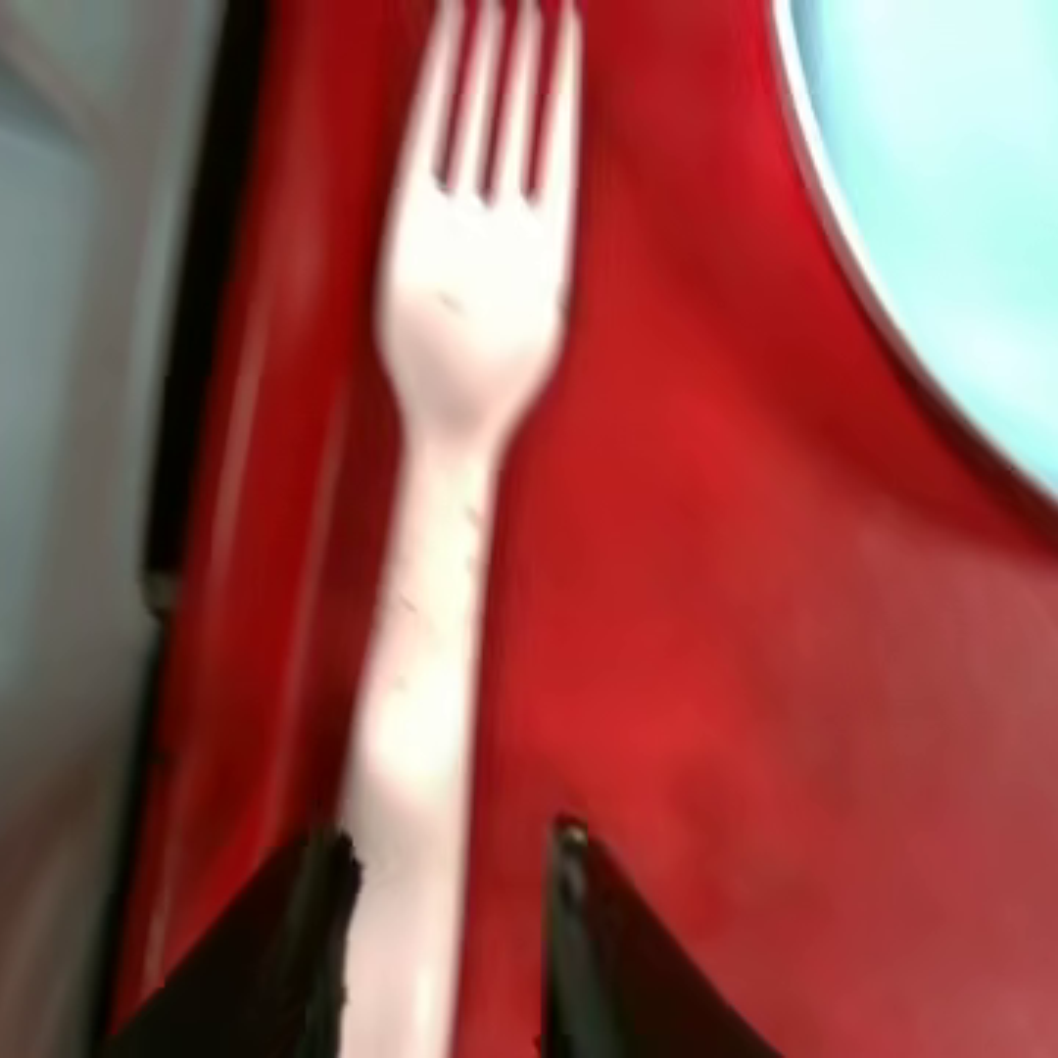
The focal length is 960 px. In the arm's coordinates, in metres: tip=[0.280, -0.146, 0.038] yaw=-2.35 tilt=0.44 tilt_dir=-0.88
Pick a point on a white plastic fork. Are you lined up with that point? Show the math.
White plastic fork: pixel (462, 327)
Spot straight below the gripper: (426, 762)
Offset right in the picture ≈ 0.005 m
Offset up in the picture ≈ 0.062 m
Picture right, in the arm's axes = (cos(yaw), sin(yaw)) = (cos(-2.35), sin(-2.35)) = (-0.703, -0.711)
Picture up, in the arm's axes = (-sin(yaw), cos(yaw)) = (0.711, -0.703)
Move = offset right × picture right + offset up × picture up = 0.005 × (-0.703, -0.711) + 0.062 × (0.711, -0.703) = (0.041, -0.047) m
New position = tip + move = (0.280, -0.146) + (0.041, -0.047) = (0.321, -0.193) m
Distance to move = √(0.041² + (-0.047)²) = 0.062 m
Lined up (within 0.02 m)? 0.062 ≥ 0.02, so no
